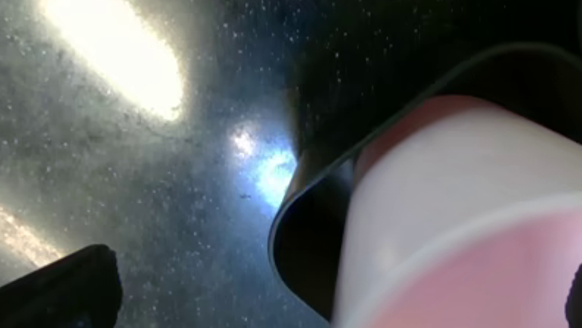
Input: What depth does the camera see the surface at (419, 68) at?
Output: Approximately 14.1 centimetres.
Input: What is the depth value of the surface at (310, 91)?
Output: Its depth is about 15.3 centimetres.
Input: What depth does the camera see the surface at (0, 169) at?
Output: The depth is 15.9 centimetres.
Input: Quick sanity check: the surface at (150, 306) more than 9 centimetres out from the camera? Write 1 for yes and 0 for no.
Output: 1
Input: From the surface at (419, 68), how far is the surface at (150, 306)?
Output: I get 12.9 centimetres.
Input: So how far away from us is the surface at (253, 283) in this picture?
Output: Close to 18.1 centimetres.
